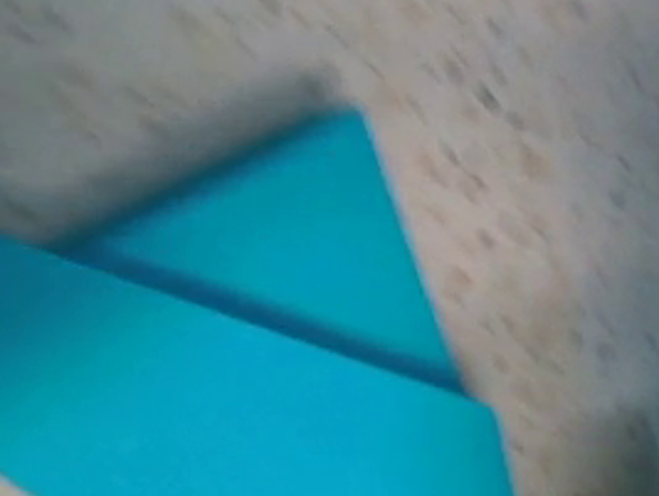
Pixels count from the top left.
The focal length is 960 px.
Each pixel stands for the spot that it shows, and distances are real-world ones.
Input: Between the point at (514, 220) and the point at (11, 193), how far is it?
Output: 8.7 cm
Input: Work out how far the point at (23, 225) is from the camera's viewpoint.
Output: 13.3 cm
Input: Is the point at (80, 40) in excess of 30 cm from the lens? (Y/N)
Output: N
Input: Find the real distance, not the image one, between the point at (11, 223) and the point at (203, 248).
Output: 2.6 cm
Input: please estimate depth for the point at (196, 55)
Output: 14.1 cm
